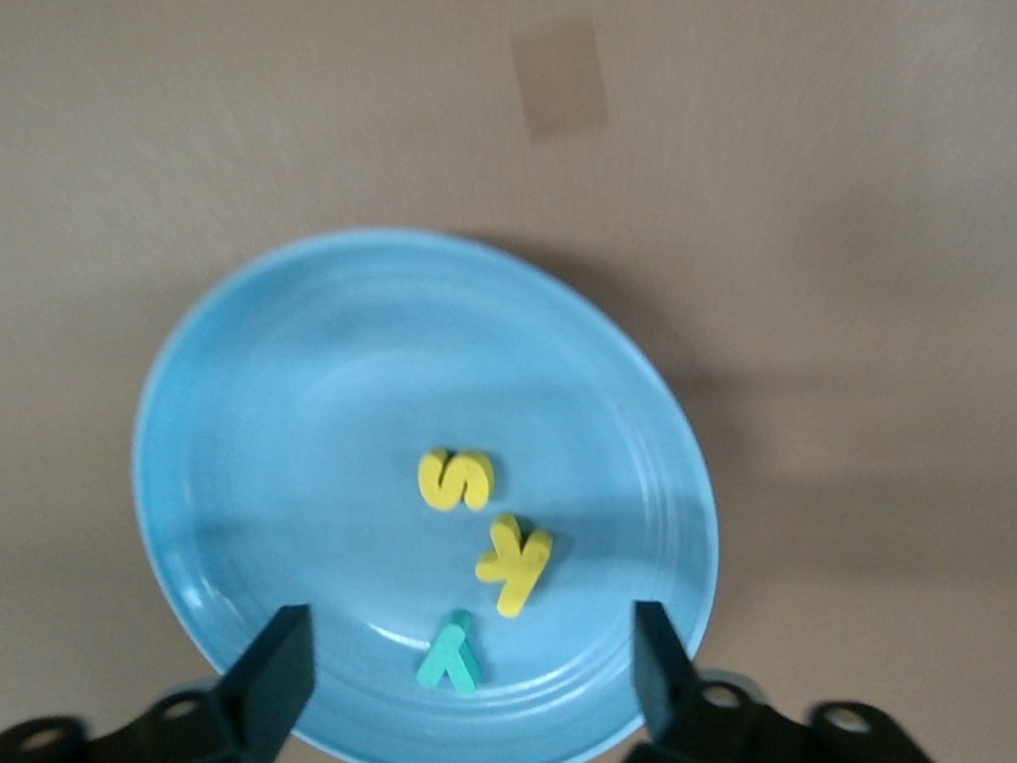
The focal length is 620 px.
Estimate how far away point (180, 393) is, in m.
0.207
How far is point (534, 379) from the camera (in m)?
0.196
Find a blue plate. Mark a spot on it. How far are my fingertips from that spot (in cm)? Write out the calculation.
Where the fingertips would meet: at (474, 621), depth ≈ 16.4 cm
Blue plate: at (286, 398), depth ≈ 21.4 cm
Forward = object depth - fingertip depth = 21.4 - 16.4 = 5.0 cm
Right of the fingertips ≈ -6.9 cm
Down from the fingertips ≈ -5.9 cm
Straight-line distance = sqrt(forward^2 + right^2 + down^2) = sqrt(5.0^2 + (-6.9)^2 + (-5.9)^2) = 10.4 cm
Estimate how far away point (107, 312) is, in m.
0.229
